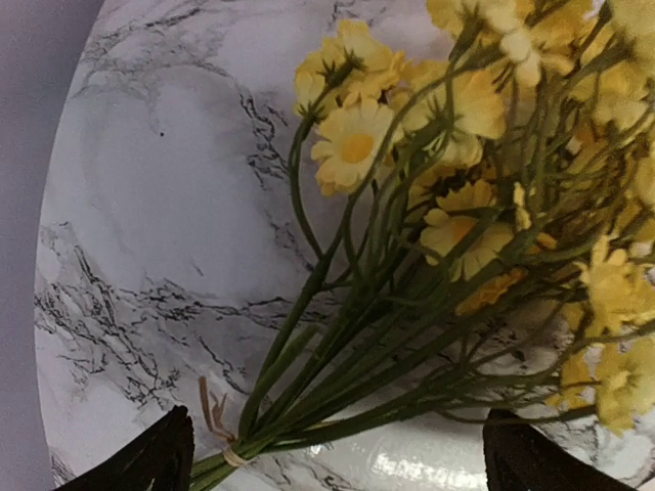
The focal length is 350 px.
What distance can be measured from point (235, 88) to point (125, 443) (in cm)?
16.6

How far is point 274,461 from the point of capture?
113 millimetres

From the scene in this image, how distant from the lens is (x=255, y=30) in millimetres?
109

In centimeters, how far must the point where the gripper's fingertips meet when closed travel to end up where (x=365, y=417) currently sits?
1.0

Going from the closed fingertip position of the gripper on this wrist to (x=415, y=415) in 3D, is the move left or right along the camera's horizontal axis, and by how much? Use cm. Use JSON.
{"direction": "right", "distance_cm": 2.4}

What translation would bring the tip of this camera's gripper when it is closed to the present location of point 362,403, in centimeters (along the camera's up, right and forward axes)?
(0.4, 0.8, 1.1)

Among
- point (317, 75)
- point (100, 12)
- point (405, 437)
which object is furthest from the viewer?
point (100, 12)

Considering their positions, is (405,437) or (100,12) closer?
(405,437)

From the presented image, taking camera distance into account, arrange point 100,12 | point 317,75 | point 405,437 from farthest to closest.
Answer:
point 100,12
point 405,437
point 317,75

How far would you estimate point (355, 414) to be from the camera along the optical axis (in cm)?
10.5

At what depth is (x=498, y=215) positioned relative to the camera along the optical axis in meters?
0.065

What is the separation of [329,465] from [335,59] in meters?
0.129

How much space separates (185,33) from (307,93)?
80 mm

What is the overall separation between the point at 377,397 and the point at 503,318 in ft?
0.153

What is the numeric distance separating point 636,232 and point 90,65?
0.723 ft

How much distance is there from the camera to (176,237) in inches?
4.61

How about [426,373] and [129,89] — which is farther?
[129,89]

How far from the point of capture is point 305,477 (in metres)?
0.110

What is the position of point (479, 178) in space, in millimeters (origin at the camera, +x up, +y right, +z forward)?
(16, 31, 68)

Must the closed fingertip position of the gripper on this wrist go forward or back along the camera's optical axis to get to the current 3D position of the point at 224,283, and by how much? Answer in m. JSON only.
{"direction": "forward", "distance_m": 0.021}

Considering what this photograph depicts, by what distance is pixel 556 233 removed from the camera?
0.062 meters

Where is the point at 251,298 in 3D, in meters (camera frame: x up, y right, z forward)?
(-0.015, -0.027, 0.112)

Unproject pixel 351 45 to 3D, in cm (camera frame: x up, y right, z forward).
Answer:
(5.2, 0.4, 7.7)

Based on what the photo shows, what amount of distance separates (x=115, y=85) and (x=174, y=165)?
6.0 centimetres

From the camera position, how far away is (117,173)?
0.123 meters

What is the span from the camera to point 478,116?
5.9 centimetres
